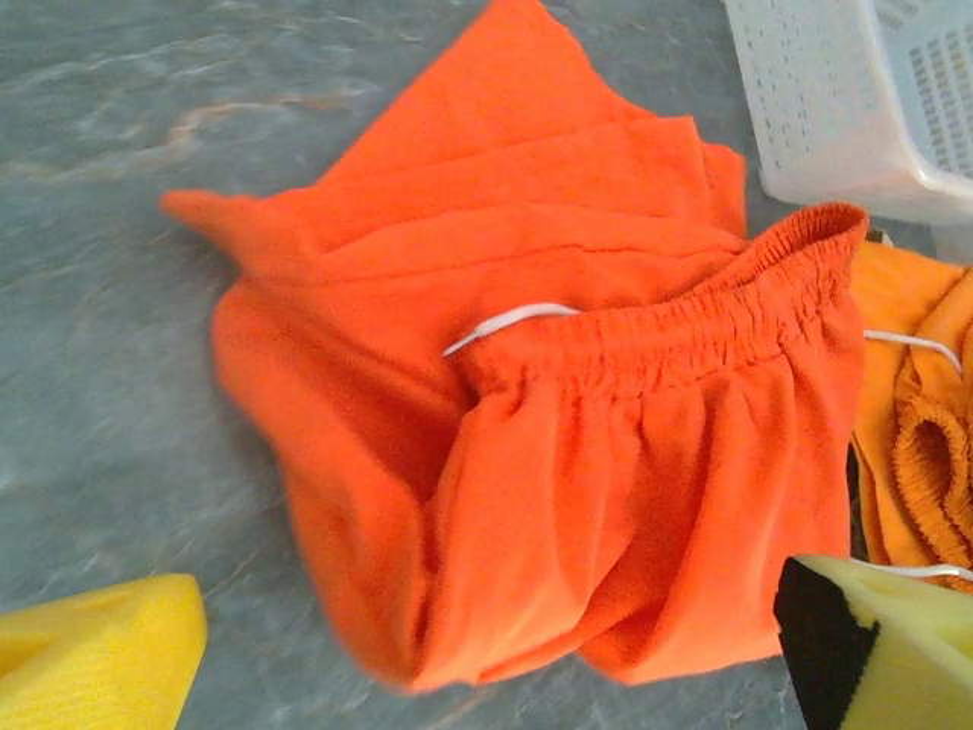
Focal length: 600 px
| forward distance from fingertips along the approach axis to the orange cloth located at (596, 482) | 0.12 m |
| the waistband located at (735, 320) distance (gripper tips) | 0.25 m |
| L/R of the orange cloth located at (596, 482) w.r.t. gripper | right |
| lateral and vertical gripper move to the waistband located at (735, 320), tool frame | 0.12 m to the right, then 0.04 m down |
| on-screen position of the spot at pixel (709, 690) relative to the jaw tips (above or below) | below |
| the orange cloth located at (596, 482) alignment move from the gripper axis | 0.04 m to the right, then 0.07 m down |
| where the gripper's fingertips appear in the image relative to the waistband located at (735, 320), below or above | below |
